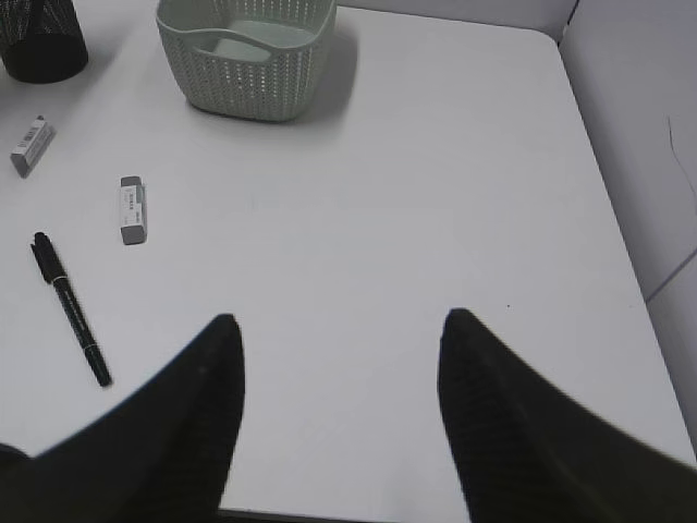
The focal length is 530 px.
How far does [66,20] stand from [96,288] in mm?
282

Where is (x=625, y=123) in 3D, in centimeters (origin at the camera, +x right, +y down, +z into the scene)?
(26.3, -11.3, 51.5)

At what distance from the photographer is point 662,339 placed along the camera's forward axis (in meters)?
0.420

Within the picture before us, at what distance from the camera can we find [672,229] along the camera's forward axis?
0.433 metres

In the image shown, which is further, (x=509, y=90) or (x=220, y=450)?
(x=509, y=90)

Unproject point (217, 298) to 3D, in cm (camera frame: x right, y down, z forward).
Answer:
(-9.6, 4.0, 38.3)

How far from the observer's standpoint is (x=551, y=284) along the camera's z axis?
41.9 centimetres

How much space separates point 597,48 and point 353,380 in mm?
465

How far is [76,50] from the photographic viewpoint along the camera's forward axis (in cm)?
52.4

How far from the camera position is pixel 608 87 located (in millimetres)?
554

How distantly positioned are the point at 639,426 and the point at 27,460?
1.230 feet

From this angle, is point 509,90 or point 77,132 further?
point 509,90

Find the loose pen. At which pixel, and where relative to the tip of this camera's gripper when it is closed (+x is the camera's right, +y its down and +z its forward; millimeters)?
[71,309], offset (-185, 20, 238)

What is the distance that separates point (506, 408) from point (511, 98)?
0.540 meters

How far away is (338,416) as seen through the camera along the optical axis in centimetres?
33.7

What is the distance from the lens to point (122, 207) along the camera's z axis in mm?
416

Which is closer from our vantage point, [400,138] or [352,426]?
[352,426]

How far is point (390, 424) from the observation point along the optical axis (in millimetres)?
337
